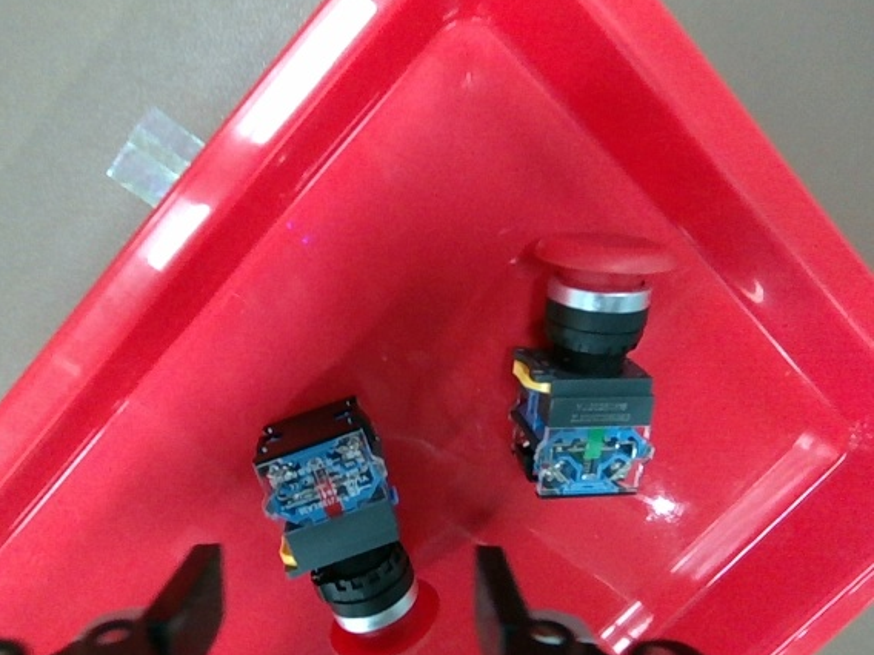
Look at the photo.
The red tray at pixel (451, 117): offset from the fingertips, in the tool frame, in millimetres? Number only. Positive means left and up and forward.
-29, 128, 21

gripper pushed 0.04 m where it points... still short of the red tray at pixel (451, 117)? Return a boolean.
False

